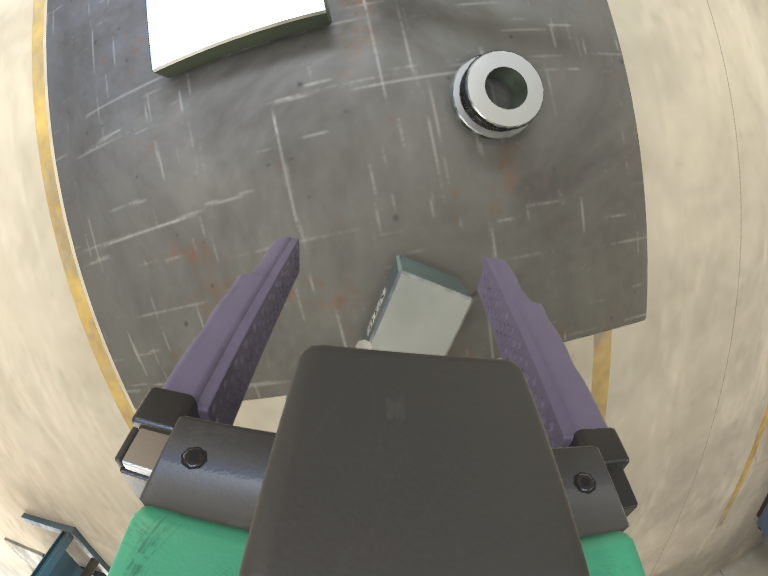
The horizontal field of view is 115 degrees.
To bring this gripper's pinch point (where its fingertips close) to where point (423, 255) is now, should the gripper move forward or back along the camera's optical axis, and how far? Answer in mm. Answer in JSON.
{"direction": "forward", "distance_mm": 161}

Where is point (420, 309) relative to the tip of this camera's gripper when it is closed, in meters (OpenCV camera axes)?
(0.024, 0.026, 0.111)

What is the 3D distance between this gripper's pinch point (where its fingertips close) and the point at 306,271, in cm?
17.9

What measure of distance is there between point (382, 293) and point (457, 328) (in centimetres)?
7.0

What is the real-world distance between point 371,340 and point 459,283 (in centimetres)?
8.8

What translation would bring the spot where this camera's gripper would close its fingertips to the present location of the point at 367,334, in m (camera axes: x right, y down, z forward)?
(-0.017, 0.048, 0.143)

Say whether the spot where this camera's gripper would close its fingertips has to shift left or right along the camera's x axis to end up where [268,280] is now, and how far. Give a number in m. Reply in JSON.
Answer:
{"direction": "left", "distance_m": 0.043}

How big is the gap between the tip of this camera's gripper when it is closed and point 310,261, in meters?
0.176

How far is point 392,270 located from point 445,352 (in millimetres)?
79

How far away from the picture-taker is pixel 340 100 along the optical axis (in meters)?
0.292

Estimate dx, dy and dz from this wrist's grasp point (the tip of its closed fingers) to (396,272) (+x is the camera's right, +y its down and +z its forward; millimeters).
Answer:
(6, -1, 116)

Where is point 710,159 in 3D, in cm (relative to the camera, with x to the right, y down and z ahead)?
(124.2, -48.9, 103.1)

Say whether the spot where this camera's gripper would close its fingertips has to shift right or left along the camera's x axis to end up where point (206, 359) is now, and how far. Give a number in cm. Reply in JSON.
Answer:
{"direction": "left", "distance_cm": 4.8}

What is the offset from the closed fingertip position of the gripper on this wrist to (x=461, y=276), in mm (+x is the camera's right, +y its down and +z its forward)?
(65, 0, 166)

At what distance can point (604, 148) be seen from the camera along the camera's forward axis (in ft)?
0.984

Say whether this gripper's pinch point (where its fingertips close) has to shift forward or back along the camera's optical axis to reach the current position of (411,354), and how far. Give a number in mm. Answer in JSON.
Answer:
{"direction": "back", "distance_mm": 118}

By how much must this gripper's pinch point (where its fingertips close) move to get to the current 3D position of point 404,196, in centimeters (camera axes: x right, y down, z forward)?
(1.4, -6.6, 14.7)

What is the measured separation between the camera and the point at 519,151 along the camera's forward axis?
30.3cm

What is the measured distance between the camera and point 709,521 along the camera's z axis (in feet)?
5.473

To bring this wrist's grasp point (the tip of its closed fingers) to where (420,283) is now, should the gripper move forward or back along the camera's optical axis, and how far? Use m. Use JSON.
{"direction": "forward", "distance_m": 0.106}
